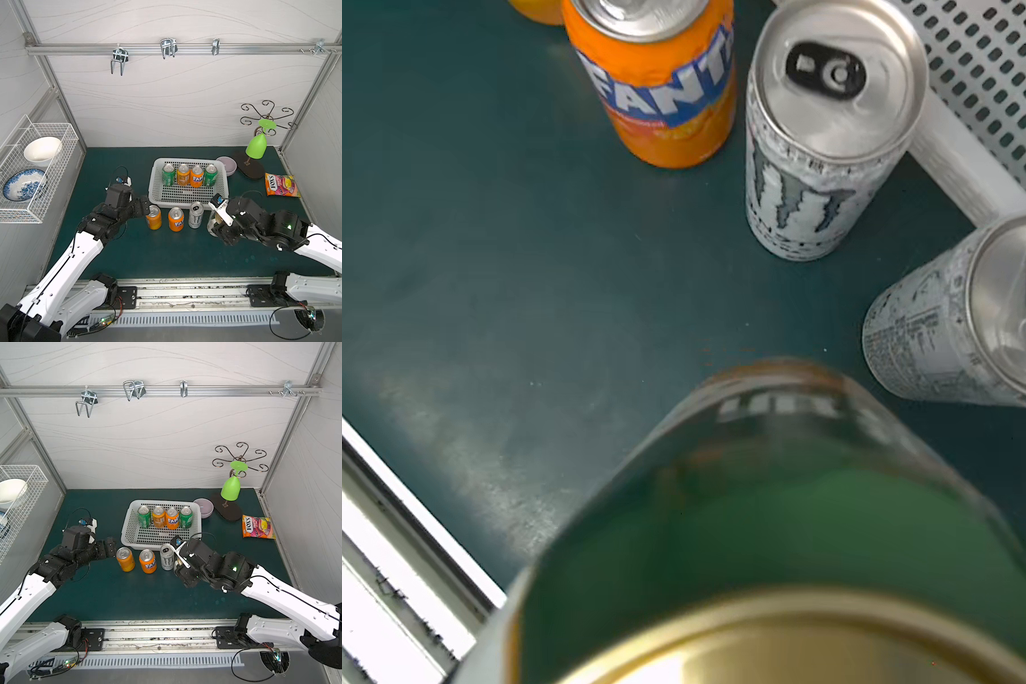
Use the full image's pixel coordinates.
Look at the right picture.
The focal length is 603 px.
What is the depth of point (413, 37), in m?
0.332
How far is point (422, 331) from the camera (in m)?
0.303
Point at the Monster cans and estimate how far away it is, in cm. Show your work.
Position in the image: (825, 121)
Edge pixels: (745, 101), (908, 149)
Size in the image = √((908 − 745)² + (149 − 101)²) = 170 px
Real size ≈ 5.2 cm
Distance from the camera = focal length × real size ÷ size in the image = 603 × 5.2 ÷ 170 = 18.4 cm
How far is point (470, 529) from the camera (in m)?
0.288
